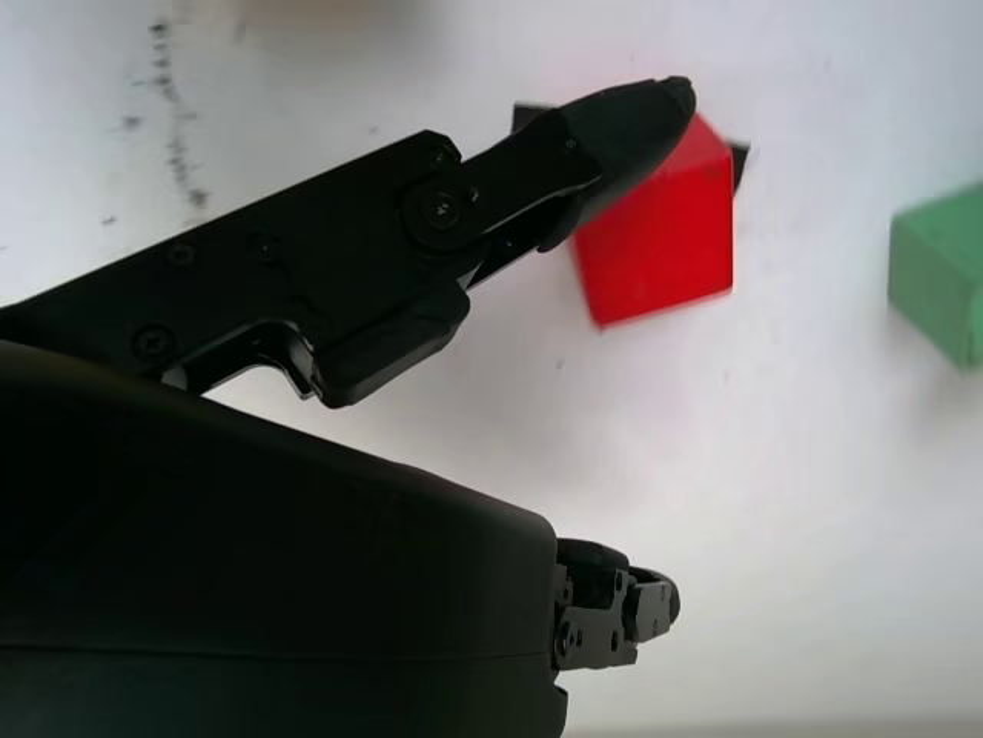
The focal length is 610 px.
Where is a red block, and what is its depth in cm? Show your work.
Pixel: (656, 252)
Edges: (577, 242), (732, 197)
Apparent span = √((732 − 577)² + (242 − 197)²) = 161 px
Real span ≈ 4.5 cm
Distance from the camera = focal length × real span ÷ apparent span = 610 × 4.5 ÷ 161 = 17.0 cm
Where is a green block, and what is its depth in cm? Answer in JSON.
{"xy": [937, 239], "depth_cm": 22.3}
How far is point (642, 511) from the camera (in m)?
0.360
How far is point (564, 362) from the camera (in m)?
0.271
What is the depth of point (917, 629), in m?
0.539
